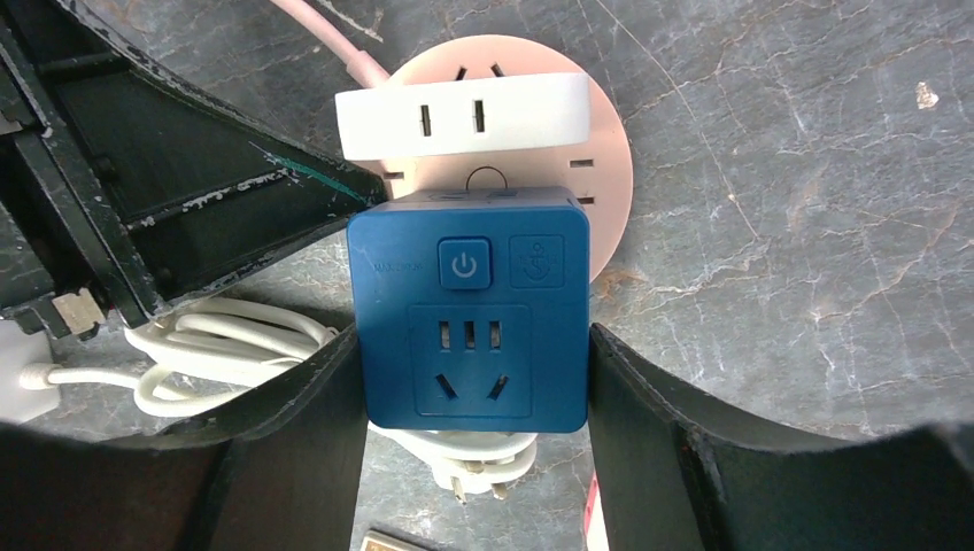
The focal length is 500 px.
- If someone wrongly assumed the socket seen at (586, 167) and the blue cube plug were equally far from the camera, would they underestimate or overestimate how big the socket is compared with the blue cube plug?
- Underestimate.
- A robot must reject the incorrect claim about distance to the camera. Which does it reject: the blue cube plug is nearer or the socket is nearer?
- The socket is nearer.
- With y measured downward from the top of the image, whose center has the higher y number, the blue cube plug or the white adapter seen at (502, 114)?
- The blue cube plug.
